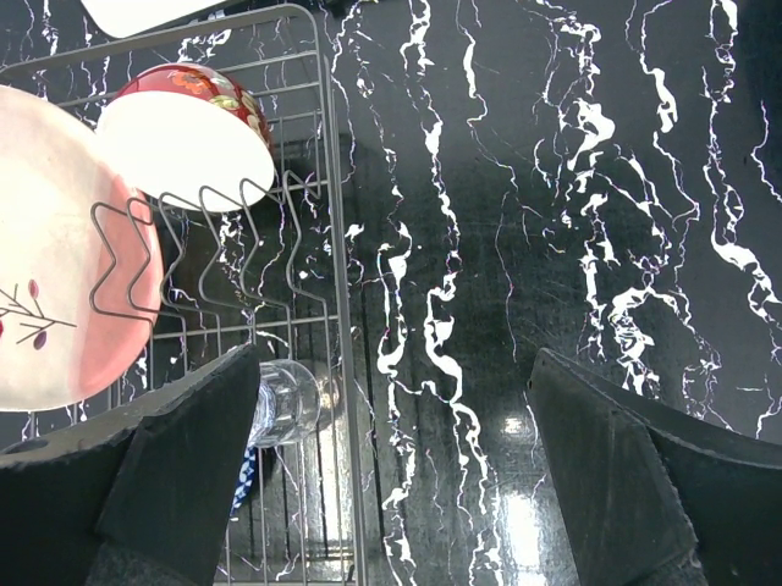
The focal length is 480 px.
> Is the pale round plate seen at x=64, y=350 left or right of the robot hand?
Left, judging by the image.
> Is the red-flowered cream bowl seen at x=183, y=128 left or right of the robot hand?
Left, judging by the image.
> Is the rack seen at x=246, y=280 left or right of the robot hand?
Left, judging by the image.
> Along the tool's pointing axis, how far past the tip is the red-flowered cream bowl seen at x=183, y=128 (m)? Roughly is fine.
0.21 m or so.
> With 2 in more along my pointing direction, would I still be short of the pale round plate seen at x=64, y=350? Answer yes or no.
Yes.
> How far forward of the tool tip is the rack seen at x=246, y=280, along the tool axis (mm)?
Estimated 193 mm.
